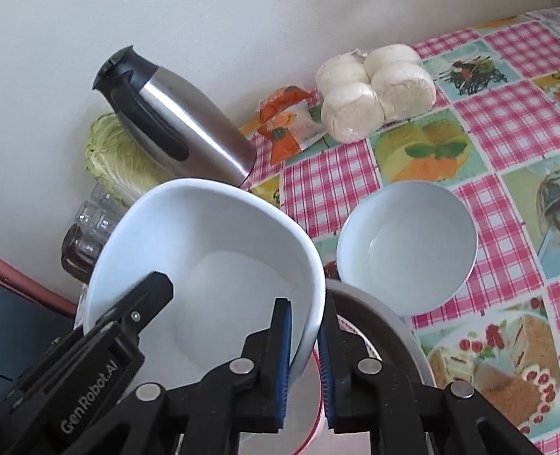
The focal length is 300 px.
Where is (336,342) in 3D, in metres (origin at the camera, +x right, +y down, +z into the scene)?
(0.017, 0.036, 0.089)

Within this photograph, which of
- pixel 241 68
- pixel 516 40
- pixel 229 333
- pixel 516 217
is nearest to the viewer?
pixel 229 333

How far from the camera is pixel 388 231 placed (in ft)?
0.85

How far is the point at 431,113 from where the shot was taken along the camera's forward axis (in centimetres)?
33.0

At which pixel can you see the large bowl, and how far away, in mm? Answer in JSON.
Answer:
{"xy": [213, 265], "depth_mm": 168}

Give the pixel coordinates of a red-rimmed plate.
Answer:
(272, 443)

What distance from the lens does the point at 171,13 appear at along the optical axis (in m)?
0.40

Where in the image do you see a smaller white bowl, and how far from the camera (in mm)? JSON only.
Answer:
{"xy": [405, 246], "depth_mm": 246}

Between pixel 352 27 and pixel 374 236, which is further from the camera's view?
pixel 352 27

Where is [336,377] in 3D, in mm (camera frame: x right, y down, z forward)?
(15, 40, 73)

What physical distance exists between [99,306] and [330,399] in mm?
123

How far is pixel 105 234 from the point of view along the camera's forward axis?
0.56 metres

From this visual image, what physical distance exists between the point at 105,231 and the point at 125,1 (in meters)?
0.45

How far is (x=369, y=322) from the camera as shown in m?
0.20

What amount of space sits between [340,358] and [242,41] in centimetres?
53.0

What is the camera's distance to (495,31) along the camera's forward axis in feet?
1.04

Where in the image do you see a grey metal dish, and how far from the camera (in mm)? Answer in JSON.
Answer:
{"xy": [391, 315], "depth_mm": 195}

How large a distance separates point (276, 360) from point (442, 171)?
283 millimetres

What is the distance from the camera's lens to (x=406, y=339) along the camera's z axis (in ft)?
0.59

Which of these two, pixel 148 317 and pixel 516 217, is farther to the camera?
pixel 516 217

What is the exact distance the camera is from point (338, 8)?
404 millimetres
